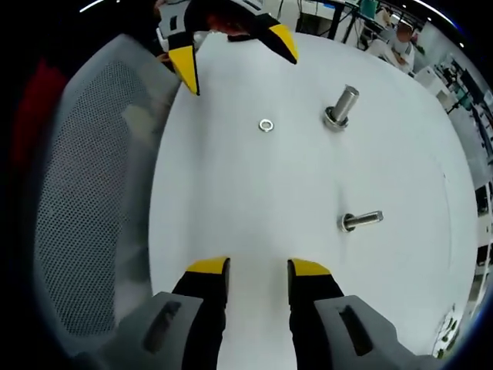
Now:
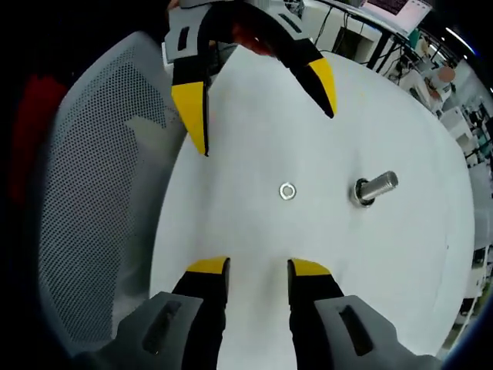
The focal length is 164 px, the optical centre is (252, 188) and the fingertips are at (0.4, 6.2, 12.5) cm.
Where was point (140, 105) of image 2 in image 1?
[129, 96]
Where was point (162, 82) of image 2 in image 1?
[148, 73]
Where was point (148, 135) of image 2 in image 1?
[136, 122]
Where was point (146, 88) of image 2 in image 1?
[134, 81]
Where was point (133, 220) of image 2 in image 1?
[127, 205]
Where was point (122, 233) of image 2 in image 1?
[117, 221]
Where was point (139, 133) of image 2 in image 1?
[129, 120]
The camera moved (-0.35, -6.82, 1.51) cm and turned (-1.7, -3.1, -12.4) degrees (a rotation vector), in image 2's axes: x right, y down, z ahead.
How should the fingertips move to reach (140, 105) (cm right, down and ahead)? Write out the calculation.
In image 1: (129, 96)
Lens distortion: too large to triangulate
Depth by eye ≈ 15.2 cm
Right of the camera ≈ -14.2 cm
Down from the camera ≈ -10.6 cm
Offset = (right, down, depth) - fingertips = (-14.2, -10.6, 15.2) - (0.4, 6.2, 12.5) = (-14.6, -16.8, 2.7) cm
Would closing now pinch that exact spot? no
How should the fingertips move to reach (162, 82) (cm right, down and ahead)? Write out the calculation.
In image 1: (148, 73)
Lens distortion: too large to triangulate
Depth by eye ≈ 17.2 cm
Right of the camera ≈ -13.0 cm
Down from the camera ≈ -15.3 cm
Offset = (right, down, depth) - fingertips = (-13.0, -15.3, 17.2) - (0.4, 6.2, 12.5) = (-13.4, -21.5, 4.7) cm
Would closing now pinch that exact spot? no
